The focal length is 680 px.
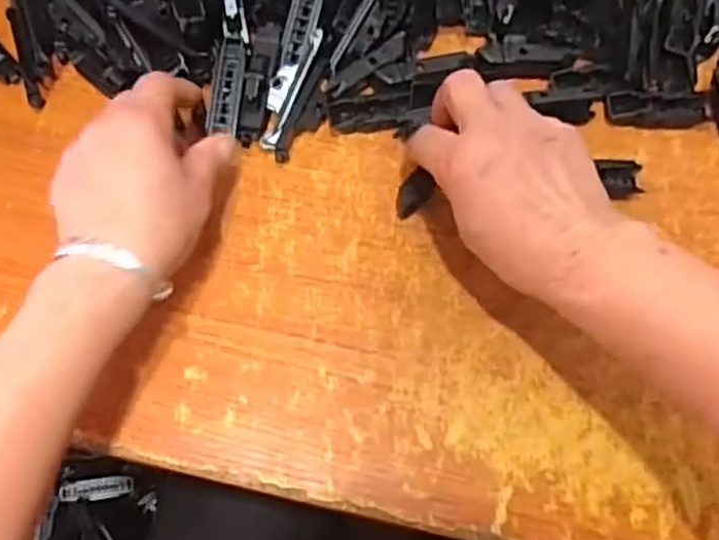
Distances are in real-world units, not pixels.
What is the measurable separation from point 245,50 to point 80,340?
0.789 feet

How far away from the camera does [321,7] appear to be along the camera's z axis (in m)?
0.46

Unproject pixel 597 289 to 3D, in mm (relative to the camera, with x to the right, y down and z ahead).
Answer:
(109, 9, 330)

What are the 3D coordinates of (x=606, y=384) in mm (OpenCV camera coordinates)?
(141, 66, 411)

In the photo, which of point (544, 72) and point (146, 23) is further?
point (544, 72)

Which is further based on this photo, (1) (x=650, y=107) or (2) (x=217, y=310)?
(1) (x=650, y=107)

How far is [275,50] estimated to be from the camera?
1.486 ft

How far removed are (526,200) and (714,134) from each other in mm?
204

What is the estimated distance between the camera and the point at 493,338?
414 millimetres

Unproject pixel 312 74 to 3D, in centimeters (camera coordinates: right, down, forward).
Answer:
(-3.1, -12.6, 44.6)

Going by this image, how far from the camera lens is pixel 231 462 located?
0.37 metres

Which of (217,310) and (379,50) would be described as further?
(379,50)

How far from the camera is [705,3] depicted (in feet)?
1.59

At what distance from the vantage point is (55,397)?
0.28 meters

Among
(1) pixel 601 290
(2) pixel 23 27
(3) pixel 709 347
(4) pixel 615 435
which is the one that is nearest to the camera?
(3) pixel 709 347

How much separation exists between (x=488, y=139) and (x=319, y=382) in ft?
0.53

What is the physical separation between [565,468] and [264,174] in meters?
0.25

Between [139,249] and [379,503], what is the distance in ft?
0.62

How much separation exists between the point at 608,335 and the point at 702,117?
0.748 feet

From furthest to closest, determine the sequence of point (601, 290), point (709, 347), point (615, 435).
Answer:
point (615, 435) → point (601, 290) → point (709, 347)

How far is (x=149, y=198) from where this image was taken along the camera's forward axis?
330 mm

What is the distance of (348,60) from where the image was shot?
1.493 ft

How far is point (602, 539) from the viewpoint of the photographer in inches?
14.82
